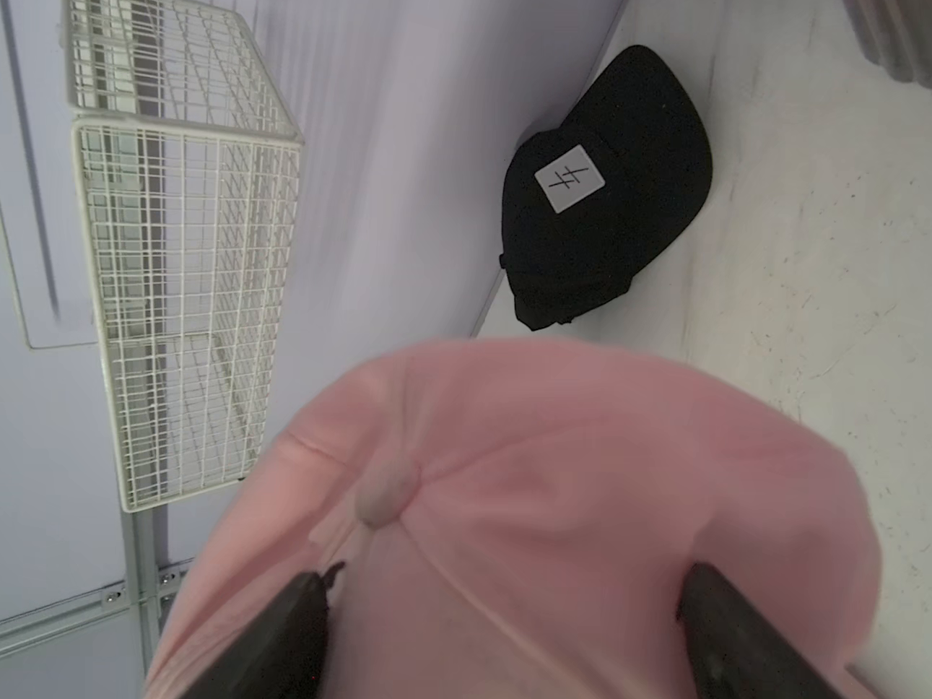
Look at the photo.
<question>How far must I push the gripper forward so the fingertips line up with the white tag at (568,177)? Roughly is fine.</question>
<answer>~0.39 metres</answer>
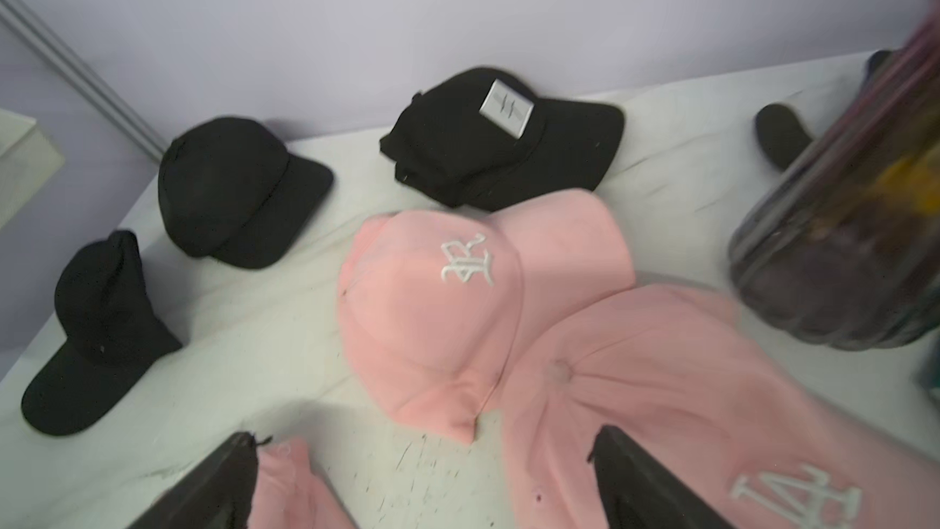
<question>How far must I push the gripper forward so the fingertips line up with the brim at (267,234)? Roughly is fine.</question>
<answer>~0.35 metres</answer>
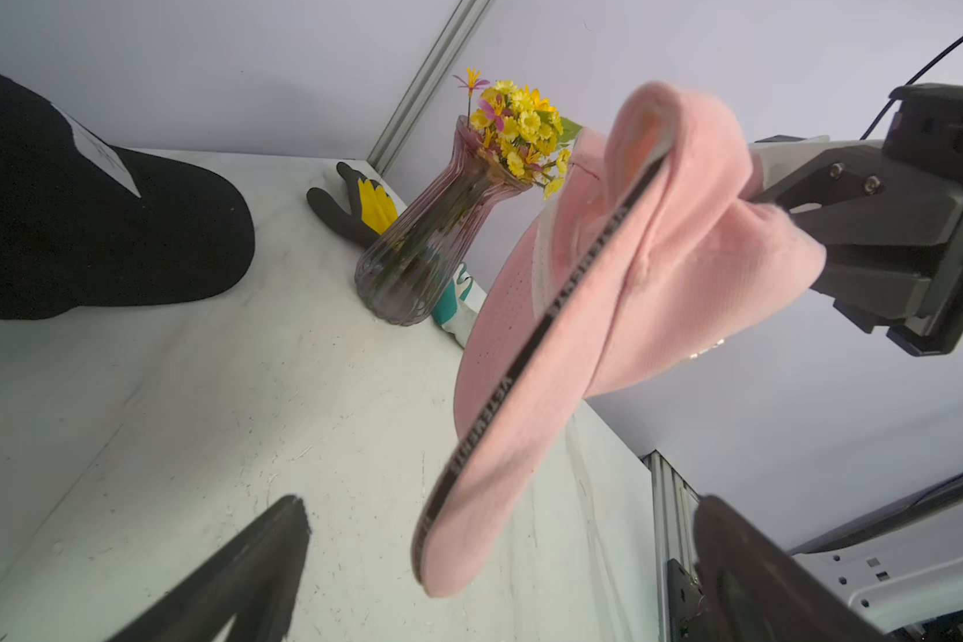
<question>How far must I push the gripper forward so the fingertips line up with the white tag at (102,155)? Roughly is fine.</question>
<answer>~0.22 metres</answer>
